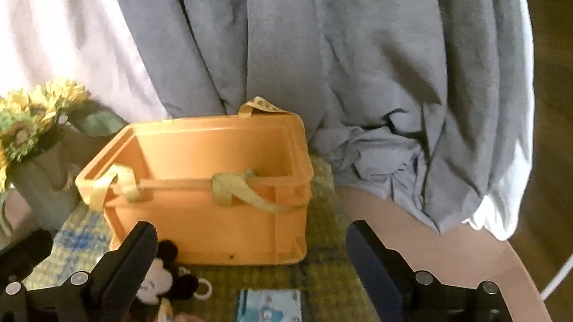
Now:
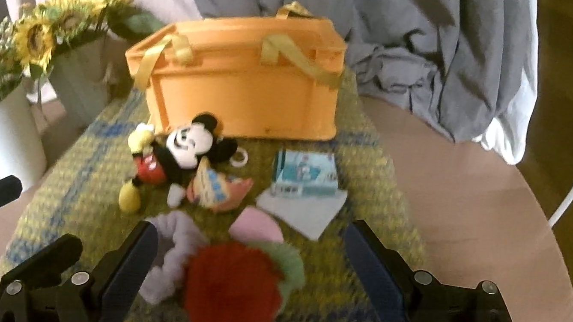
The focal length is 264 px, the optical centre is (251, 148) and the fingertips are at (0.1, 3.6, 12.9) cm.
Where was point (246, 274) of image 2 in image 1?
out of view
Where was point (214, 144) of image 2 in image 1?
[175, 281]
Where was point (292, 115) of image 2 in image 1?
[257, 243]
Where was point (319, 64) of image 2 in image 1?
[279, 200]
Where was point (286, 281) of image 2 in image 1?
out of view
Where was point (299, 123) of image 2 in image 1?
[266, 249]
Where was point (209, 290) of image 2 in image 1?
out of view
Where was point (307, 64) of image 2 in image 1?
[265, 204]
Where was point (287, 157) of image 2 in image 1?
[249, 301]
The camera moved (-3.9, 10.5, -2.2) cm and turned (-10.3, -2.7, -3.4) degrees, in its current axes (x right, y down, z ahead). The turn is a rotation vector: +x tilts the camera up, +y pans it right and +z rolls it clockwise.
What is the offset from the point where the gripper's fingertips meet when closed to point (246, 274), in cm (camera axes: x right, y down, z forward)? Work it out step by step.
In image 1: out of view, so can't triangulate
Depth ~ 16.5 cm
Right of the camera ~ -0.3 cm
Down from the camera ~ 8.5 cm
Offset = (right, down, depth) - fingertips = (-0.3, 8.5, 16.5) - (0.1, 3.6, 12.9) = (-0.4, 4.9, 3.6) cm
Is that point where the fingertips would close? no
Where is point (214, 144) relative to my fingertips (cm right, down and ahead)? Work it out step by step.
In image 1: (175, 281)
Lens distortion: too large to triangulate
Depth ~ 32.0 cm
Right of the camera = (x - centre x) * depth / focal length = (214 - 251) * 32.0 / 264 = -4.5 cm
Down from the camera = (y - centre y) * depth / focal length = (144 - 148) * 32.0 / 264 = -0.5 cm
Offset = (right, down, depth) - fingertips = (-4.5, -0.5, 32.0) - (0.1, 3.6, 12.9) = (-4.6, -4.1, 19.1) cm
Is that point where the fingertips would close? no
